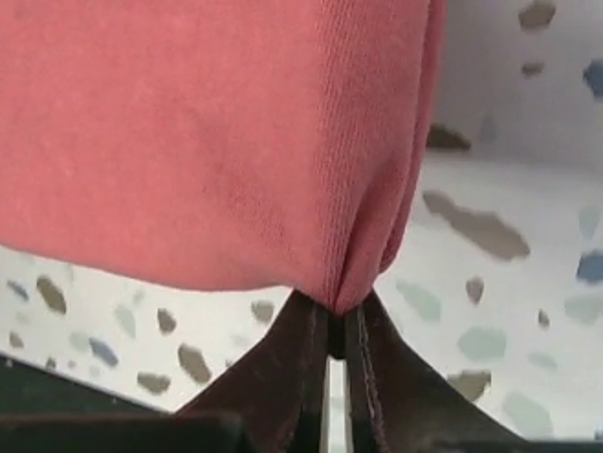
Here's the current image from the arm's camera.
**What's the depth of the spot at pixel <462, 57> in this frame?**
Approximately 17 cm

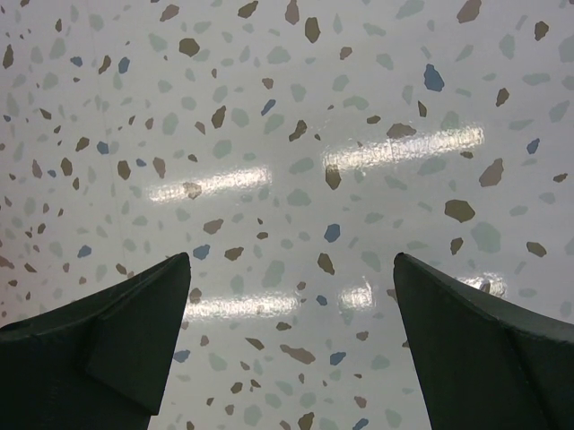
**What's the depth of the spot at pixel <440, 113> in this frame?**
Approximately 26 cm

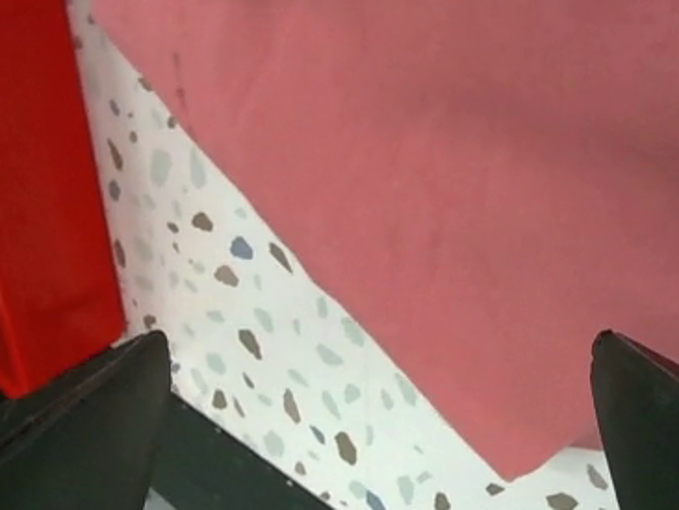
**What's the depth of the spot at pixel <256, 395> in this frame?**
Approximately 41 cm

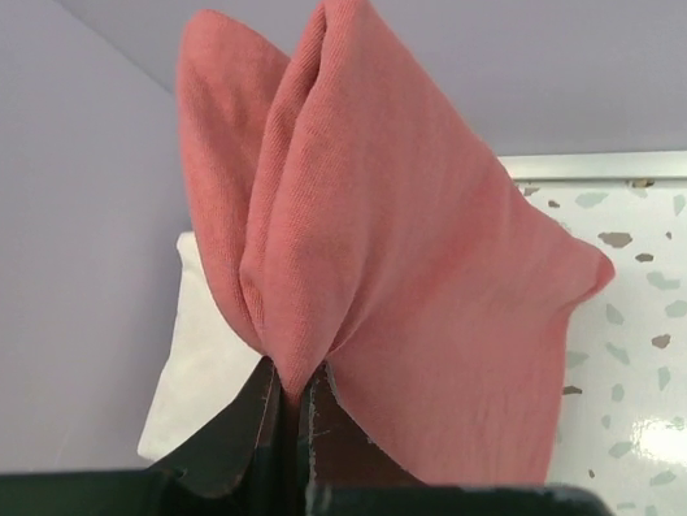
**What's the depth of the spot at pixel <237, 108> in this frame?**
Approximately 13 cm

